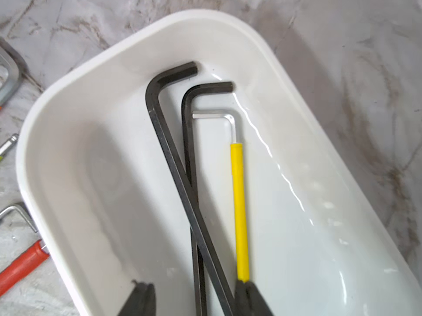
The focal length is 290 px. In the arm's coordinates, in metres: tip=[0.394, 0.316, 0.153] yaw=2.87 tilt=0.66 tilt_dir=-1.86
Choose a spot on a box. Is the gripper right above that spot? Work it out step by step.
Box: pixel (36, 141)
Spot straight below the gripper: (194, 240)
Error right in the picture: about -0.094 m
Error up in the picture: about 0.058 m
Picture right, in the arm's axes = (cos(yaw), sin(yaw)) = (cos(2.87), sin(2.87)) = (-0.963, 0.268)
Picture up, in the arm's axes = (-sin(yaw), cos(yaw)) = (-0.268, -0.963)
Move = error right * picture right + error up * picture up = -0.094 * (-0.963, 0.268) + 0.058 * (-0.268, -0.963) = (0.075, -0.081) m
Target = tip + move = (0.394, 0.316) + (0.075, -0.081) = (0.469, 0.235) m
Length of the move = sqrt(0.075^2 + (-0.081)^2) = 0.110 m
Lined up (within 0.02 m)? 0.110 >= 0.02, so no
